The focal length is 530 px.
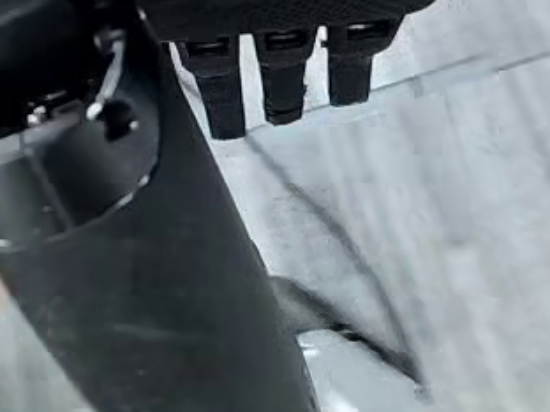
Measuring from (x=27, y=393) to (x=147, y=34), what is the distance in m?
0.596

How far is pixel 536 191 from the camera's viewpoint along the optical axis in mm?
520

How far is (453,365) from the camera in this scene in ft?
1.668

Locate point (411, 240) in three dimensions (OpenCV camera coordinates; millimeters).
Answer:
(128, 32, 526)

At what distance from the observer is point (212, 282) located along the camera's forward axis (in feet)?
0.299

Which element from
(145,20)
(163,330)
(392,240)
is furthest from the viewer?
(392,240)

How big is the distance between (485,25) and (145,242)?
21.91 inches

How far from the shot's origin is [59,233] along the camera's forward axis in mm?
74

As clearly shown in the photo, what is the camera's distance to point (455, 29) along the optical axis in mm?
552

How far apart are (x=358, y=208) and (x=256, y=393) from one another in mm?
442

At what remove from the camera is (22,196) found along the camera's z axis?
6.9 centimetres

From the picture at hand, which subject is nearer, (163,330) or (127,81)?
(127,81)

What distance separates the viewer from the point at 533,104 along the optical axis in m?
0.532

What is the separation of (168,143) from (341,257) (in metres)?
0.469

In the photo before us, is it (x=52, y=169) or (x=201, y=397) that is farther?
(x=201, y=397)

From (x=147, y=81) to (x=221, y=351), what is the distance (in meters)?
0.052

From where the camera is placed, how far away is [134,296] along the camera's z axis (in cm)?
8.4

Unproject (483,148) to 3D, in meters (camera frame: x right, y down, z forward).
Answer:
(0.196, -0.055, 0.528)

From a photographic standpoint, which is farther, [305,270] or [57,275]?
[305,270]

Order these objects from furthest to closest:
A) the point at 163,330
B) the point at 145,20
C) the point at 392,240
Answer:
the point at 392,240 → the point at 163,330 → the point at 145,20

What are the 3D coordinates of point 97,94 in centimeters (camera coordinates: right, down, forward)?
(-2.3, -1.4, 6.6)

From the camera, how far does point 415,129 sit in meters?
0.539

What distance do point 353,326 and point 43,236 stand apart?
1.548 ft
